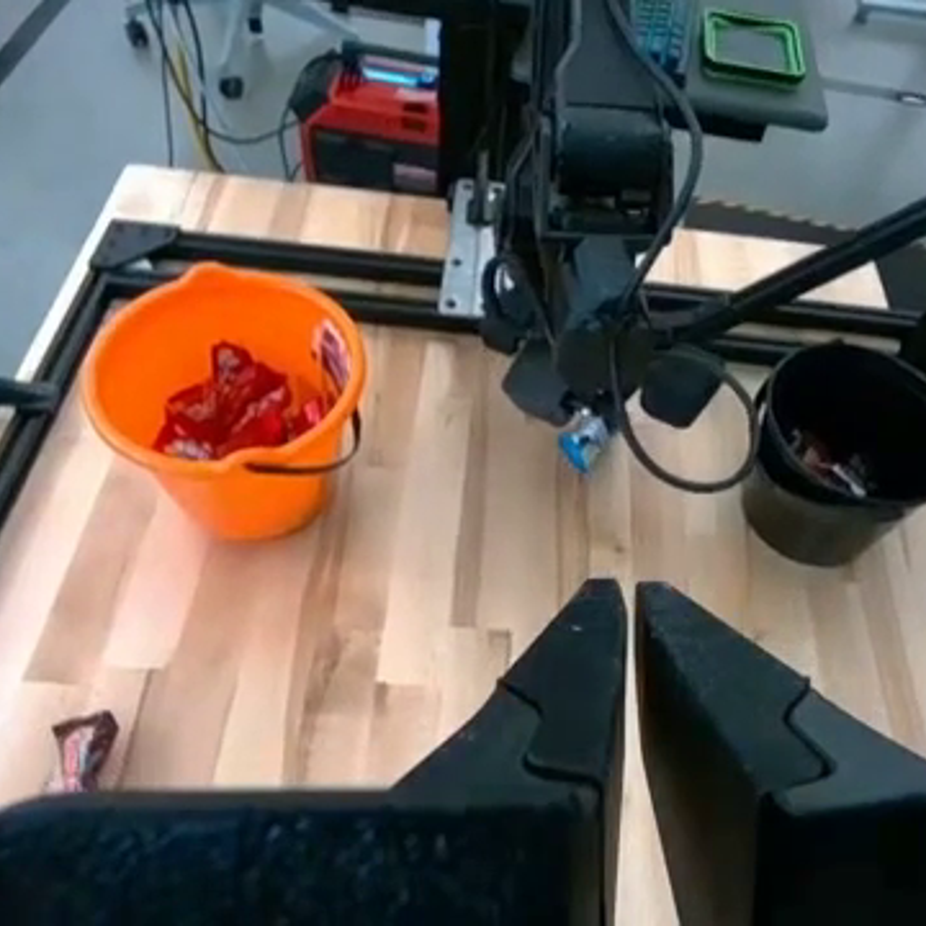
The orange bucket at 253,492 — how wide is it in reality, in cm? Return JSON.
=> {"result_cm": 17.1}
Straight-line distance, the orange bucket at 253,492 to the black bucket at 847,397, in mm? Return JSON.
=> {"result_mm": 444}
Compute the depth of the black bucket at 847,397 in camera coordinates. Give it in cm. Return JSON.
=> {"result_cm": 65.2}
